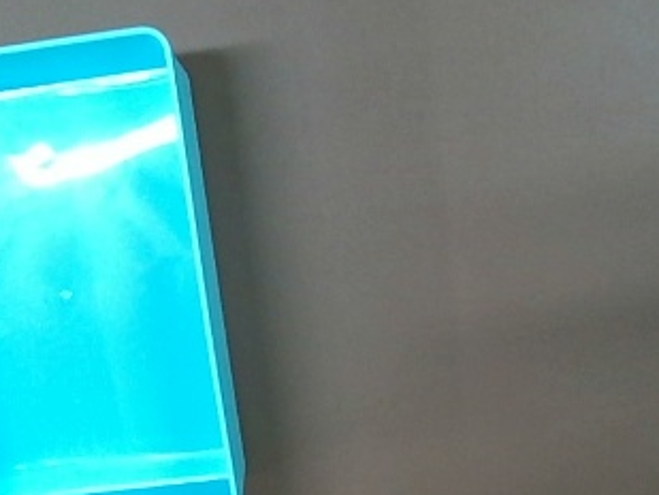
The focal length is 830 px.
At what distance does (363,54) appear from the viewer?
574 millimetres

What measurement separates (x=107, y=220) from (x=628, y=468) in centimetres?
42.1

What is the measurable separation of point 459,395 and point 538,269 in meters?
0.106

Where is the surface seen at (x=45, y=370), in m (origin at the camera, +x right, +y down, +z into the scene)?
(-0.210, 0.091, 0.603)

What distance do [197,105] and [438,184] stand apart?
17.5 cm

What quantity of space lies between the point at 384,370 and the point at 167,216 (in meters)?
0.191

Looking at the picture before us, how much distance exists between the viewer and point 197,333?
23.56 inches

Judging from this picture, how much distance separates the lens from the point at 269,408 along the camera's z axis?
600 millimetres

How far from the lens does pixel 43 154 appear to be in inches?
23.08

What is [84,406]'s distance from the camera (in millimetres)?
606

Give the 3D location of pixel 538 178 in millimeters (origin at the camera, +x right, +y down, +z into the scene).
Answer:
(145, -47, 581)

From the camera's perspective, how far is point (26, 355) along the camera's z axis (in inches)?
23.70

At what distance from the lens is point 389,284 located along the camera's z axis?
1.936 feet

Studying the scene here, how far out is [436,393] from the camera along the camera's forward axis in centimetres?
59.8

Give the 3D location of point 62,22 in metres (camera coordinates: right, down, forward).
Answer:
(-0.182, -0.152, 0.575)

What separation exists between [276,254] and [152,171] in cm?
10.4

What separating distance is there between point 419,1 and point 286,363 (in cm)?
26.6

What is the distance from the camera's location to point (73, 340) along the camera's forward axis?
1.970ft
